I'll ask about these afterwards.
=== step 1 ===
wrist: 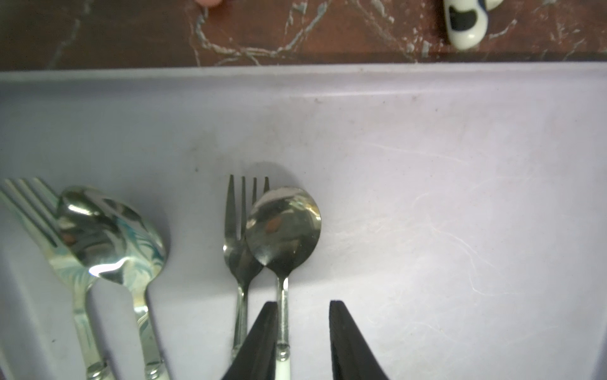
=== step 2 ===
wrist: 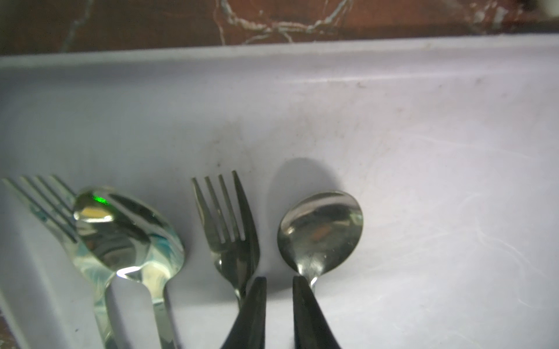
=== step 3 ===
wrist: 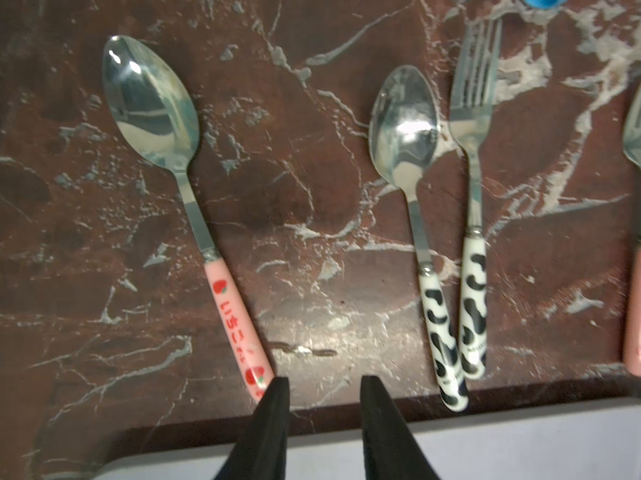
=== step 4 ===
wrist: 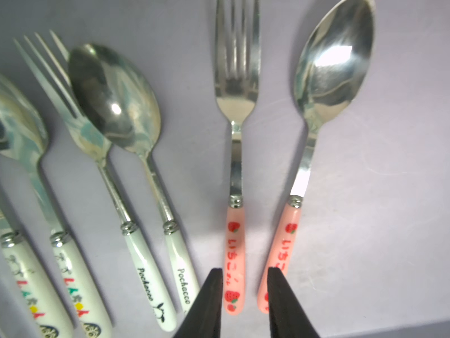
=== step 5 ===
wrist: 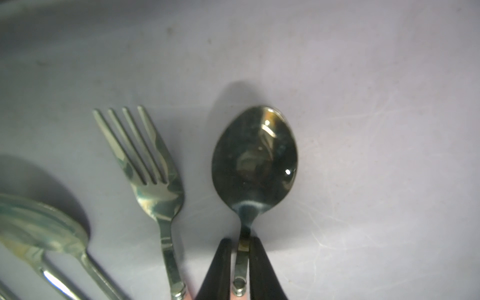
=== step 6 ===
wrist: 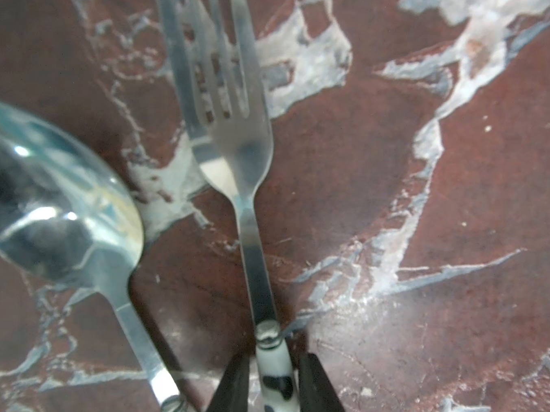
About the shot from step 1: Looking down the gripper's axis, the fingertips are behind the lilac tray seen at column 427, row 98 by 5 cm.
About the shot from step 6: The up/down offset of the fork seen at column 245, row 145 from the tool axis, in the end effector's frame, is 7 cm up.
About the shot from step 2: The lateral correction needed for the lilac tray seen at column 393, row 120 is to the right.
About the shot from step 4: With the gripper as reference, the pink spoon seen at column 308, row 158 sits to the right.
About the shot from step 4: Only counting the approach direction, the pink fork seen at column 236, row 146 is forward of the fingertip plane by 4 cm.
